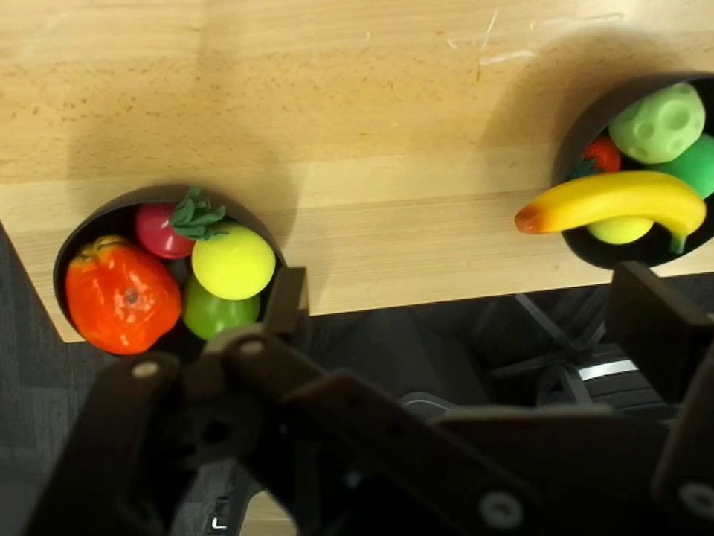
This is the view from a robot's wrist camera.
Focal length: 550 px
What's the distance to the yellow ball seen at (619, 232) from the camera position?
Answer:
44.5 cm
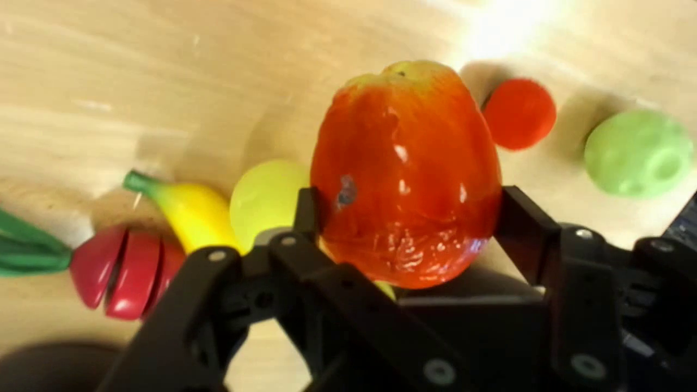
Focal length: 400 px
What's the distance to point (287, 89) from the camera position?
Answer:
22.4 cm
